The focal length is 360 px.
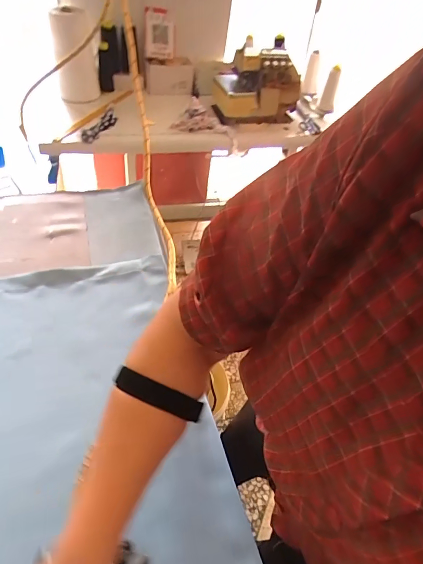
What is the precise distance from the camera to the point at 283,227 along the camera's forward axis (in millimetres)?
261

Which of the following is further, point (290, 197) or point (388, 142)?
point (290, 197)

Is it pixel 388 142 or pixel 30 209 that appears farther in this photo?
pixel 30 209

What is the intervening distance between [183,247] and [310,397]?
170.0 centimetres

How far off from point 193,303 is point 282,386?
0.344ft

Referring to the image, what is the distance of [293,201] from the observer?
0.836ft

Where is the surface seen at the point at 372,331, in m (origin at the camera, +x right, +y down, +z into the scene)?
(0.095, 0.029, 0.214)

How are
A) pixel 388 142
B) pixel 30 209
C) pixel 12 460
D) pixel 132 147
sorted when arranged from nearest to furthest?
pixel 388 142 < pixel 12 460 < pixel 30 209 < pixel 132 147

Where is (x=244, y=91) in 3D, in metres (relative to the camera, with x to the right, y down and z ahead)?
(0.129, -0.743, 1.427)

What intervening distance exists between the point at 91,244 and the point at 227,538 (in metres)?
0.59

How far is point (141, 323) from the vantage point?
0.66 metres

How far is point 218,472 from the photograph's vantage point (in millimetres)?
512

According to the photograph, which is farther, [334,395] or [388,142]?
[334,395]

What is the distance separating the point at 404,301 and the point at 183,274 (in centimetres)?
176.0

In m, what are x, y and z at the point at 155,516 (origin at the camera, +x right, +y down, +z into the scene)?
(-0.072, 0.299, 0.458)

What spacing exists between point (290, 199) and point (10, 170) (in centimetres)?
146.4

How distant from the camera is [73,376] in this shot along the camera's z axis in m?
0.58

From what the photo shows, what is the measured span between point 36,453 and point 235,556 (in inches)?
11.66

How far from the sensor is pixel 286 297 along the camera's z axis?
0.27 meters

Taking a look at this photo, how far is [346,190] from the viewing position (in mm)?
215

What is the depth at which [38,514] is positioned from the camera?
1.519 ft

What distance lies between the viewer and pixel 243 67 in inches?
56.03

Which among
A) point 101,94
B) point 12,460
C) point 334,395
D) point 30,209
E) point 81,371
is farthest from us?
point 101,94
